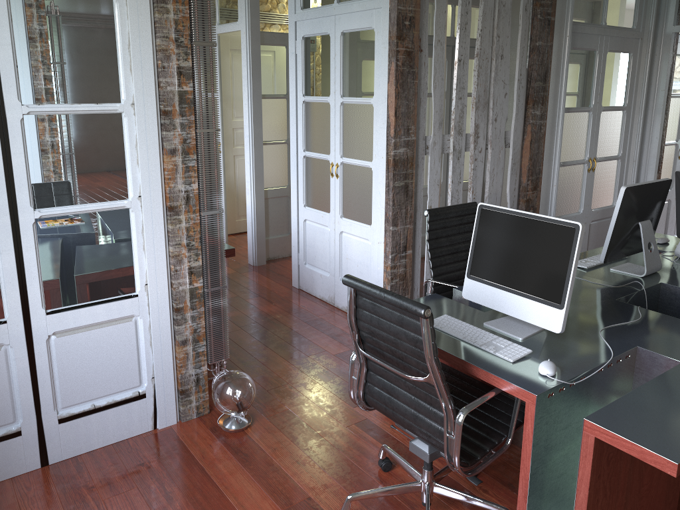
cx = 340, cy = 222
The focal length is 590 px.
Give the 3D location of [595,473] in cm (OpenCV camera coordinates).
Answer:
(77, 76, 177)

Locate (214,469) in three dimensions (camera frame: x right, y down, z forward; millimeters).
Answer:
(-569, 1121, 2661)

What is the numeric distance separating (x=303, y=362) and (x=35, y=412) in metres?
1.57

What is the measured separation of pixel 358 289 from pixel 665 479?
130cm

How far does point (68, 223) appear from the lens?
2.56m

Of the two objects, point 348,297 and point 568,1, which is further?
point 568,1

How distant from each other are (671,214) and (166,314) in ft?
16.5

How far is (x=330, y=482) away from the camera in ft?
8.46

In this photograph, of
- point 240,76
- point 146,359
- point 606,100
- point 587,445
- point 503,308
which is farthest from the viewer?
point 240,76

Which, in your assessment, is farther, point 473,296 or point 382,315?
point 473,296

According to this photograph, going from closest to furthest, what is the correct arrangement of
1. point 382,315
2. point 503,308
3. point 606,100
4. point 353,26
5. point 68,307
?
point 382,315, point 503,308, point 68,307, point 353,26, point 606,100

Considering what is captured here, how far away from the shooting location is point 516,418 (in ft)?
6.95

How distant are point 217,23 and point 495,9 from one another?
2913mm

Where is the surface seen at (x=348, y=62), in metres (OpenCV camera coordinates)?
(0.06, -1.12, 4.12)

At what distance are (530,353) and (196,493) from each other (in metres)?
1.51

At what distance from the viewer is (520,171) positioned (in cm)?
426

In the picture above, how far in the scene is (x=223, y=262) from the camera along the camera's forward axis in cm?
299

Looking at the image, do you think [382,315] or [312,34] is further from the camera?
[312,34]

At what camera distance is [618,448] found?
1.67m

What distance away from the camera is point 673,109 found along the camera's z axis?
544 cm

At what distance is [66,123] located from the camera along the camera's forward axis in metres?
2.48

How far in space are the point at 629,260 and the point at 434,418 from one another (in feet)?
6.25

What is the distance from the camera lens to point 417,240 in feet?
12.2
